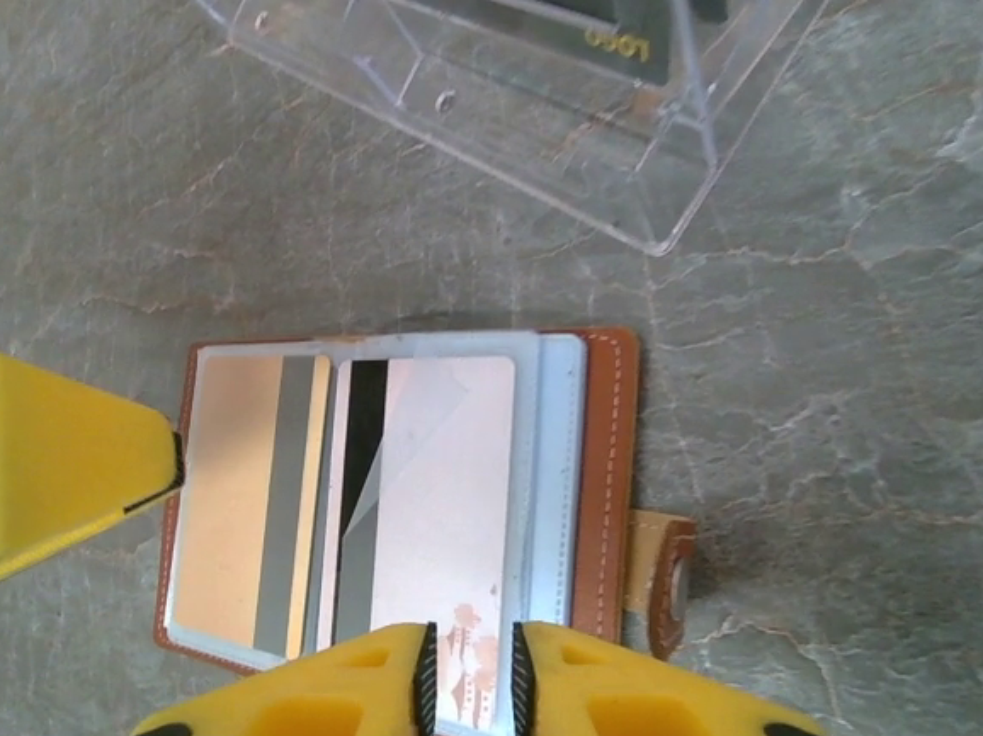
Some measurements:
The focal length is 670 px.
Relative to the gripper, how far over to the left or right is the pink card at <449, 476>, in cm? left 0.6
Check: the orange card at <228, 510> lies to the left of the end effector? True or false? True
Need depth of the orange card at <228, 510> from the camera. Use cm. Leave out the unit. 20.3
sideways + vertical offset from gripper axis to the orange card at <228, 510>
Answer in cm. left 7.5 and down 4.6
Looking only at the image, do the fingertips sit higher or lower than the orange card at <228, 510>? Lower
